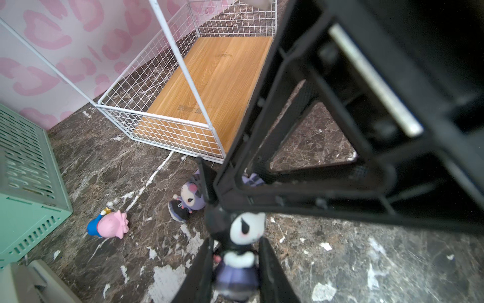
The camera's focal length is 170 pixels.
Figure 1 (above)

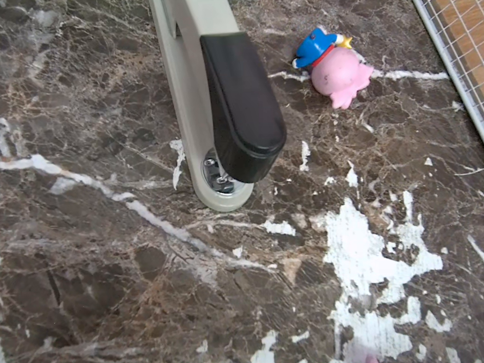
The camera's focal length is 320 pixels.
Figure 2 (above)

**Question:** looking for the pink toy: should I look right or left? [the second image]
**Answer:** right

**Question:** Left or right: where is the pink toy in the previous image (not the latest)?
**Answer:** left

